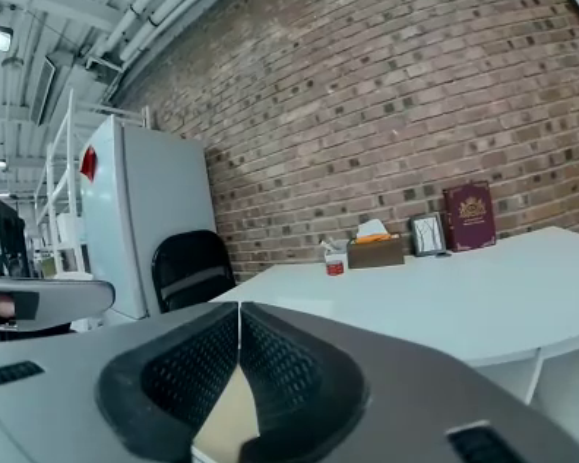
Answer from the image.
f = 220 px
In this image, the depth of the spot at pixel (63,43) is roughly 899 mm.
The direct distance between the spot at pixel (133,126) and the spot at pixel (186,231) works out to 555 mm.
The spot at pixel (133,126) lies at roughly 735 mm from the camera.
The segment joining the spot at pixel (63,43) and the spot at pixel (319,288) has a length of 2906 mm.
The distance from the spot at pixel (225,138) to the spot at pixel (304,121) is 487 mm.
